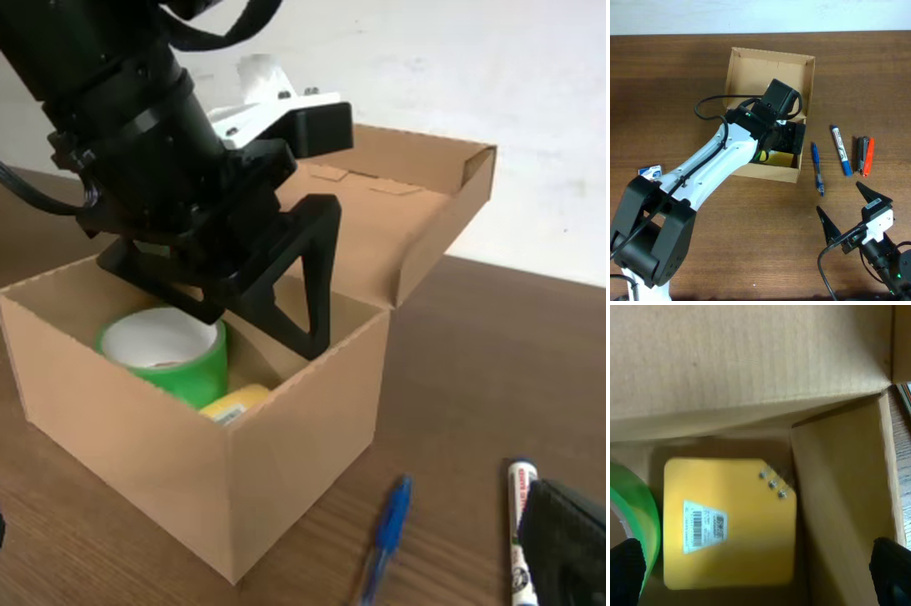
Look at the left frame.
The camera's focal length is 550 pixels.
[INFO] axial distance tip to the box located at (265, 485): 128 millimetres
